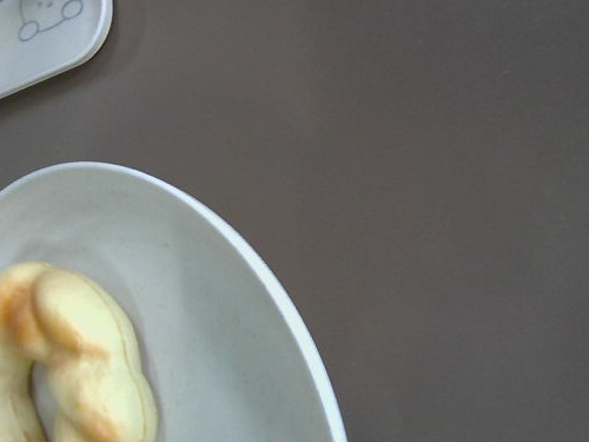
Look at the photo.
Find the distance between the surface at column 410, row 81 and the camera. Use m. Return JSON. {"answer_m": 0.257}
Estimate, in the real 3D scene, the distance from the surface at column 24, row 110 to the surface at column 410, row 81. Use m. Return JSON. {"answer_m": 0.263}
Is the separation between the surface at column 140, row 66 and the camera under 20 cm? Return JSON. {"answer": false}
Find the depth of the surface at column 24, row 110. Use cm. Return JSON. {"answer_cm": 36.8}
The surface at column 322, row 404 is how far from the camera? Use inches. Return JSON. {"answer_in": 5.7}
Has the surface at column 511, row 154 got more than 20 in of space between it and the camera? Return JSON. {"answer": false}
